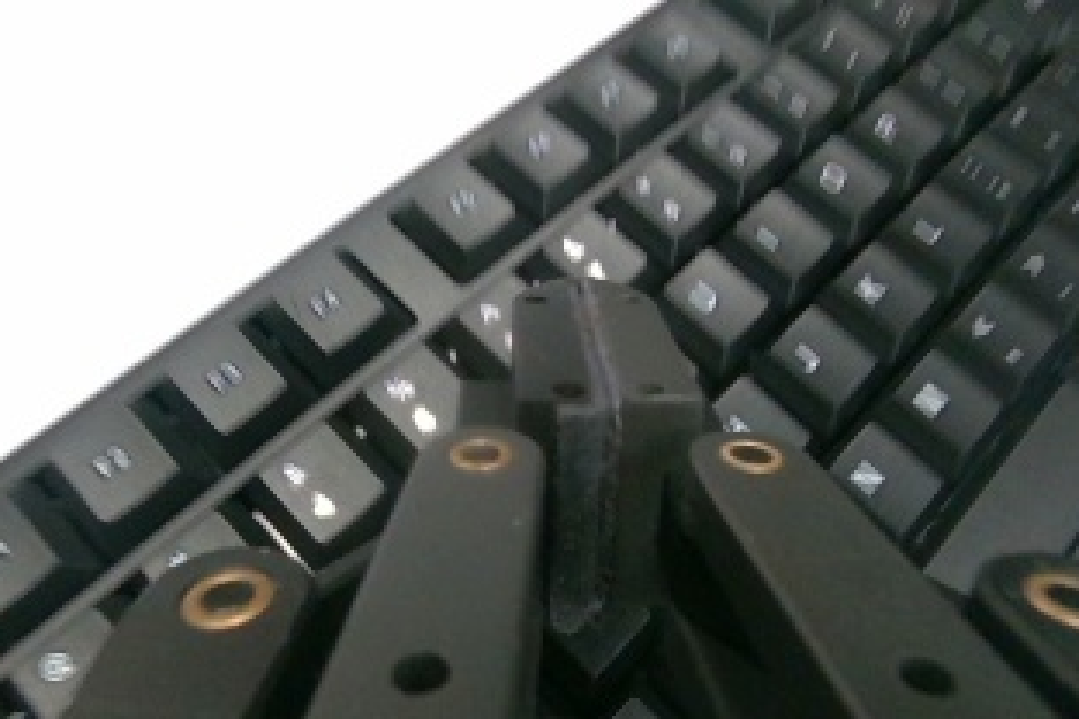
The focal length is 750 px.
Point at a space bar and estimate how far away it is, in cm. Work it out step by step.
Pixel: (1028, 513)
Edge pixels: (996, 472), (1076, 532)
Size in pixels = sqrt((1076 - 996)**2 + (532 - 472)**2) = 100 px
Physical size ~ 1.5 cm
Depth = focal length * physical size / size in pixels = 750 * 1.5 / 100 = 11.2 cm
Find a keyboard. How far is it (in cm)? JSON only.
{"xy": [779, 319], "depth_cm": 12.7}
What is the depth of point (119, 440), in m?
0.105
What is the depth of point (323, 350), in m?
0.112
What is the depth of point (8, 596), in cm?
9.6
